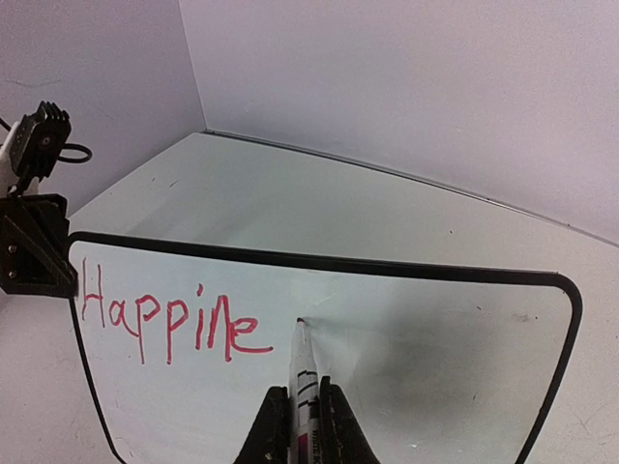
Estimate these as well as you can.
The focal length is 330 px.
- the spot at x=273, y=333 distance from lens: 0.151 meters.
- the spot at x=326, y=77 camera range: 0.558 meters.
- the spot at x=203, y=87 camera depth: 0.748 meters.
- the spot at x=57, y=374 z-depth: 0.304 meters.
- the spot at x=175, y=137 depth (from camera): 0.767 meters.
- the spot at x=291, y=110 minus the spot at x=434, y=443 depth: 0.510 meters.
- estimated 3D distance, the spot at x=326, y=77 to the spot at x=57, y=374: 0.620 meters.
